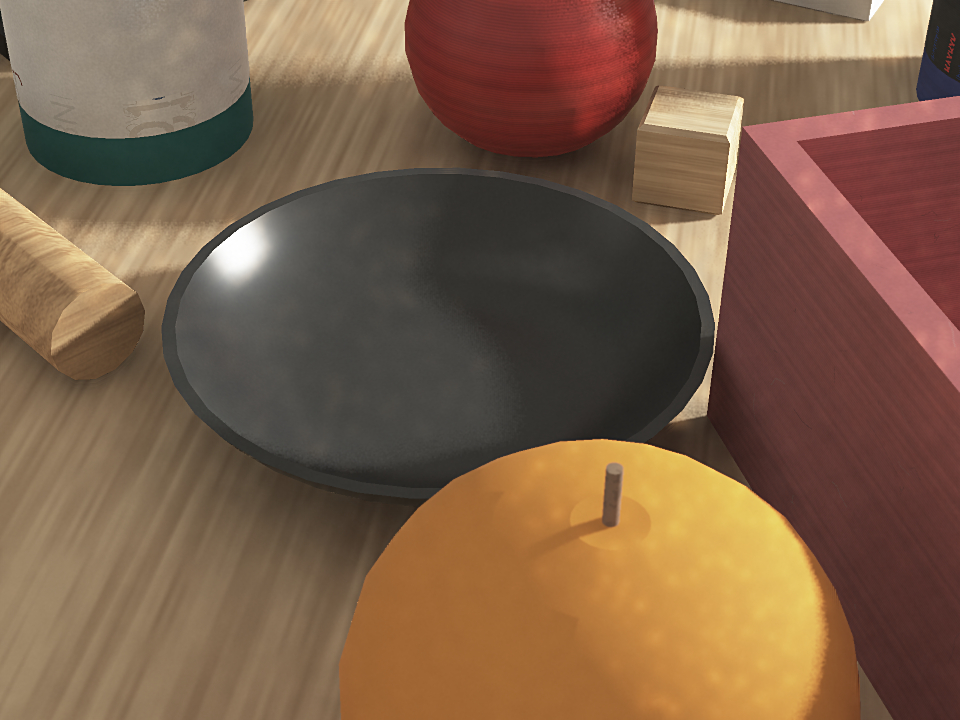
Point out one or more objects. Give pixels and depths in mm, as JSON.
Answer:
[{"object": "bowl", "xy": [433, 328], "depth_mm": 387}]

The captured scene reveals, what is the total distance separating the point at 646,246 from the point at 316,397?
0.283ft

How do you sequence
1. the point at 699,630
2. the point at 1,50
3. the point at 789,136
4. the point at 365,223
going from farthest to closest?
the point at 1,50, the point at 365,223, the point at 789,136, the point at 699,630

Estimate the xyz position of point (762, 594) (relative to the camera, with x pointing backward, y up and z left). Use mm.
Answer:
(-230, -33, -40)

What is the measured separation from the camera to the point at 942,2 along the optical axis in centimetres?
46.1

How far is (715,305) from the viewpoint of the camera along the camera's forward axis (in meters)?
0.40

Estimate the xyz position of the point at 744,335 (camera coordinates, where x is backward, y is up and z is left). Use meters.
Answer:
(-0.339, 0.005, -0.055)

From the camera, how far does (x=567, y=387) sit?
370 mm

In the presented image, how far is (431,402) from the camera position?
1.198 ft

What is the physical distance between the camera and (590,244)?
1.296 ft

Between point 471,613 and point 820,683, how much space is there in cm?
5.1

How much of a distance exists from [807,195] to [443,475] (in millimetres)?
98

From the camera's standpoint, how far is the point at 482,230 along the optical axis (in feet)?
1.33

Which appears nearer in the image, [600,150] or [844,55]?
[600,150]

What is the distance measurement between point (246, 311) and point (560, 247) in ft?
0.26

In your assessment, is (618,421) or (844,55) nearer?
(618,421)

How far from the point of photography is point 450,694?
223 millimetres

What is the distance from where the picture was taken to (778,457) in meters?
0.33
